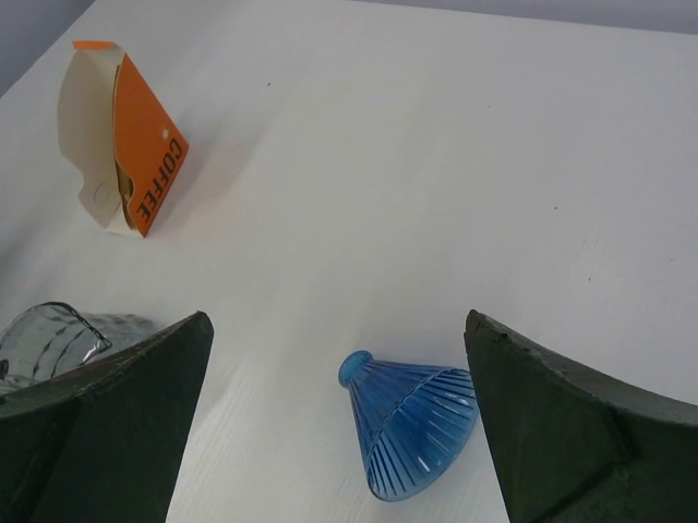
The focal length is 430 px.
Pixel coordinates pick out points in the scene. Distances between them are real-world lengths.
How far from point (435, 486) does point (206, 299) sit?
24.9cm

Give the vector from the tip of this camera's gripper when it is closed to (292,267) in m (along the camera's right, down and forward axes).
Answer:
(-0.047, -0.018, 0.240)

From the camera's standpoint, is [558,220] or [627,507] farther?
[558,220]

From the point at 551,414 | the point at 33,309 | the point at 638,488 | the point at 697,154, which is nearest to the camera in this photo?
the point at 638,488

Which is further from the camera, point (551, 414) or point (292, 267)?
point (292, 267)

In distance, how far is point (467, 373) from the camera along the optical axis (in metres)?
0.300

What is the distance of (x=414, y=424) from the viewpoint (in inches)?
11.23

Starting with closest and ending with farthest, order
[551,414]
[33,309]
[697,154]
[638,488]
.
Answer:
1. [638,488]
2. [551,414]
3. [33,309]
4. [697,154]

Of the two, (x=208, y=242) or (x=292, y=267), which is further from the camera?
(x=208, y=242)

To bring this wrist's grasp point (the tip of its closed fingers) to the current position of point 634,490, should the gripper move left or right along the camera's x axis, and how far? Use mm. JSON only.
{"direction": "right", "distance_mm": 47}

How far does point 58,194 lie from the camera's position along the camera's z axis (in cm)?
51.0

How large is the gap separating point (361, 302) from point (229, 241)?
0.151 m

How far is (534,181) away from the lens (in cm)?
37.1

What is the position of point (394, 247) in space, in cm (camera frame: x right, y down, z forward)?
(4.0, -1.5, 37.4)

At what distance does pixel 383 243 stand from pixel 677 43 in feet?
1.122

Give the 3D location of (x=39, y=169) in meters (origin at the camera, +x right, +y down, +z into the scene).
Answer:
(-0.395, -0.122, 0.540)

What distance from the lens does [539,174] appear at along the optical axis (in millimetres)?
374

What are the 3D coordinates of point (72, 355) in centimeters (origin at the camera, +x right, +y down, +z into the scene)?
(-19.9, 6.5, 30.5)

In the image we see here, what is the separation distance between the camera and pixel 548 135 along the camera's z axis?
0.389 meters

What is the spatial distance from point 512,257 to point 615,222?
0.086m

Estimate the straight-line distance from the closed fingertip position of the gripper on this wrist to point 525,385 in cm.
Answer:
6.6

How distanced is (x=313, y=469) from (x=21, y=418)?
0.279 m

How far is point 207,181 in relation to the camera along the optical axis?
0.463 metres

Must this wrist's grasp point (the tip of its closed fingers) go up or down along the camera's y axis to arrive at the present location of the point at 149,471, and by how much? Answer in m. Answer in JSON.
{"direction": "down", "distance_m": 0.029}

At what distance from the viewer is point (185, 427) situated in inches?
4.87

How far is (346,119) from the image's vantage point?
1.497ft
